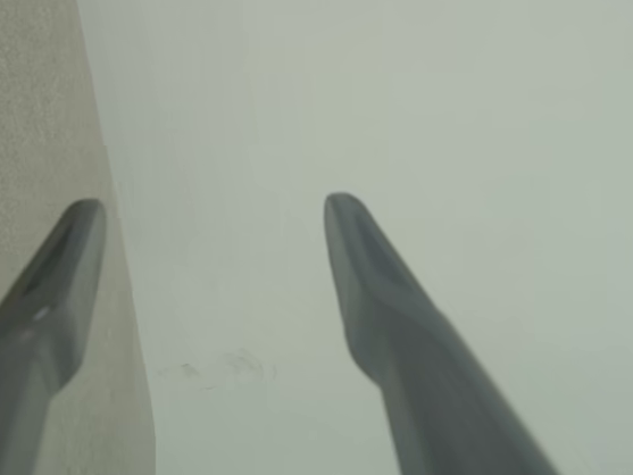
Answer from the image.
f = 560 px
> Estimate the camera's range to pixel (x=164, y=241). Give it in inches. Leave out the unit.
30.6
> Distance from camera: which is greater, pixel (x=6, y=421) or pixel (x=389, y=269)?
pixel (x=389, y=269)
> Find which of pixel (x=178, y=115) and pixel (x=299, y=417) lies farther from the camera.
pixel (x=299, y=417)
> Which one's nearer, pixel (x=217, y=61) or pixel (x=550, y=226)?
pixel (x=217, y=61)
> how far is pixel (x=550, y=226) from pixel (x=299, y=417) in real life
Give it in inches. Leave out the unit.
22.0
